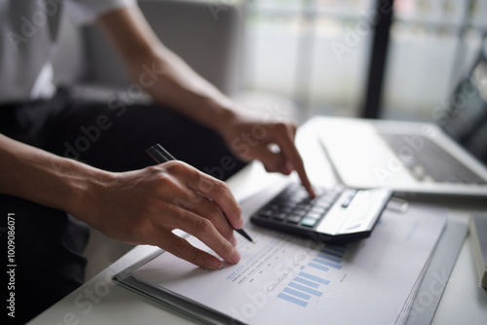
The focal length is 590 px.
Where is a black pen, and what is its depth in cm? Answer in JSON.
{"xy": [168, 157], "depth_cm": 57.9}
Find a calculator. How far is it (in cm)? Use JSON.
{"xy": [324, 212], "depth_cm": 60.1}
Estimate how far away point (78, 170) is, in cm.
55.5
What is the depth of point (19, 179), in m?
0.536
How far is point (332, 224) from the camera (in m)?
0.575
